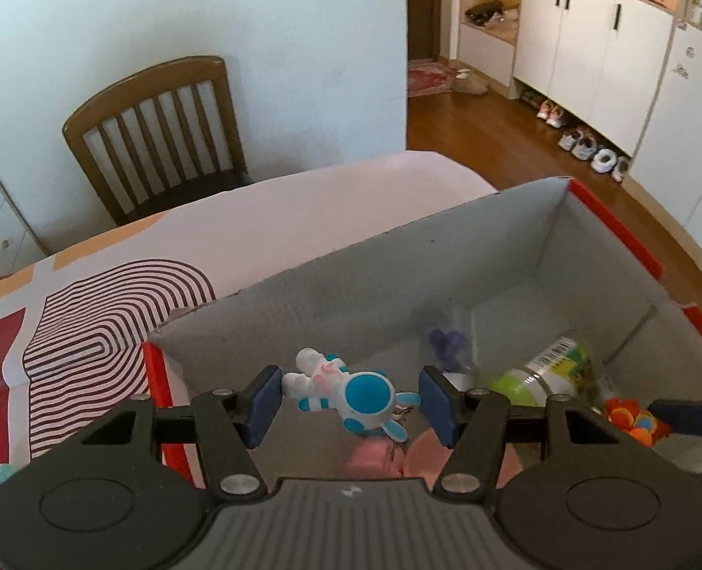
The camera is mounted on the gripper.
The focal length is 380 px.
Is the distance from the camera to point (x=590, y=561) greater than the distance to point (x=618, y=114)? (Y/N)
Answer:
N
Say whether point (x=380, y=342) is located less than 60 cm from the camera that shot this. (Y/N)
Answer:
Y
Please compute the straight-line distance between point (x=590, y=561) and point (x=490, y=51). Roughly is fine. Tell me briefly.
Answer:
~277 cm
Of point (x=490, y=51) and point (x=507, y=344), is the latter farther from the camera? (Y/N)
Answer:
N
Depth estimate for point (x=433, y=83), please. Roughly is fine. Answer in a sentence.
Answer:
I'd say 225 cm.
